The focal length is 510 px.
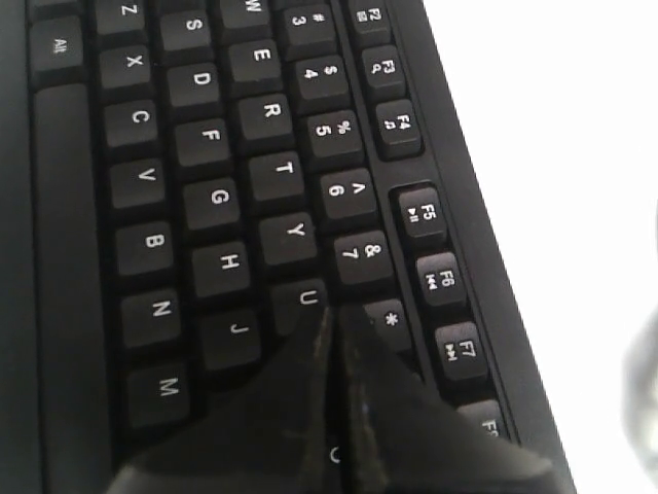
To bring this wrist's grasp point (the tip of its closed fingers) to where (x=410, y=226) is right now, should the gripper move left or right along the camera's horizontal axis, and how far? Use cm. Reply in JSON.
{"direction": "right", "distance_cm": 2.1}

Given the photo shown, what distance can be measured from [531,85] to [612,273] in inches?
2.68

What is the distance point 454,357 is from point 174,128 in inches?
3.97

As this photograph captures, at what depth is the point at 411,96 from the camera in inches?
6.14

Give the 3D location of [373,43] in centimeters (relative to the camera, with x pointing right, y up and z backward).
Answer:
(1.4, 5.7, -16.0)

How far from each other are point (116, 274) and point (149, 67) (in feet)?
0.21

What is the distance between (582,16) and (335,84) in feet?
0.33

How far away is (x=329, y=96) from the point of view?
15.3 centimetres

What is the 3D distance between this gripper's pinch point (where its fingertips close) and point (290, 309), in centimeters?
2.1

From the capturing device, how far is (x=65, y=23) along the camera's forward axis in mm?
158

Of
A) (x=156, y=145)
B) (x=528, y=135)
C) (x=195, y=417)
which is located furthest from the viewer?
(x=528, y=135)

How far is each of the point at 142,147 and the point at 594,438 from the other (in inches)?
6.06

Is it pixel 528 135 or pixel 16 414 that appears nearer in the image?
pixel 16 414

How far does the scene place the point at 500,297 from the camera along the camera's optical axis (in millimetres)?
138

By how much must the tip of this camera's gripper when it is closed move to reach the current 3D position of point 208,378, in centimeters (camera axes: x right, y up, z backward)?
(-3.2, -0.5, -0.7)

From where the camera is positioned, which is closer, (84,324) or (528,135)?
(84,324)

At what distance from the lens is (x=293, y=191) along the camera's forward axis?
143mm

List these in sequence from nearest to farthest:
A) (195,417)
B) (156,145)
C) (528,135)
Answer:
(195,417) → (156,145) → (528,135)

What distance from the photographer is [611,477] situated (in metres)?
0.14

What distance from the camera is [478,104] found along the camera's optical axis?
175 mm

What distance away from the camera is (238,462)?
54 mm

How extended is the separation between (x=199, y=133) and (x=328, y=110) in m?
0.04

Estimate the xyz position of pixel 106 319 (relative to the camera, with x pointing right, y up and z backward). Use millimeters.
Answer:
(-57, -24, -132)

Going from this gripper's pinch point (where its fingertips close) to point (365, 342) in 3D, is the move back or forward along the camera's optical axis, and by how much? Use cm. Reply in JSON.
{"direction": "back", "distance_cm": 2.5}

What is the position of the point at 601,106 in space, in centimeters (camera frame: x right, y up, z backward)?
(9.4, 4.1, -17.6)

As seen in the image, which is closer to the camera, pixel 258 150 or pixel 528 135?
pixel 258 150

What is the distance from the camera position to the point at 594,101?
0.579ft
